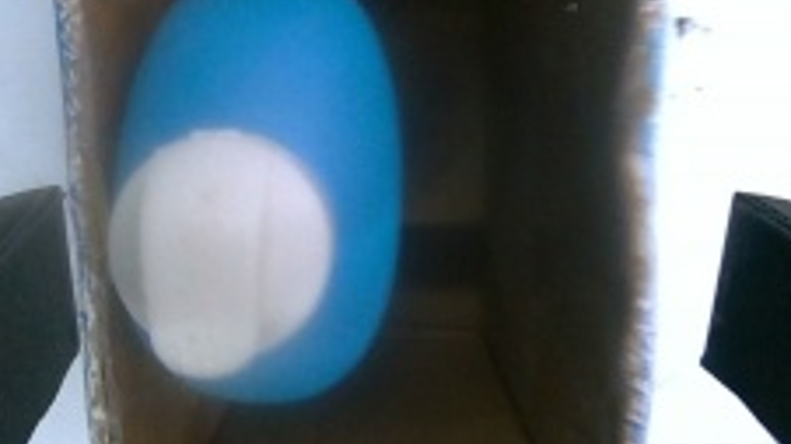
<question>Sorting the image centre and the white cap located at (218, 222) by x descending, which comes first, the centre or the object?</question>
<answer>the centre</answer>
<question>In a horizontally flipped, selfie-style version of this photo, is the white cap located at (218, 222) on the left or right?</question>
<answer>right</answer>
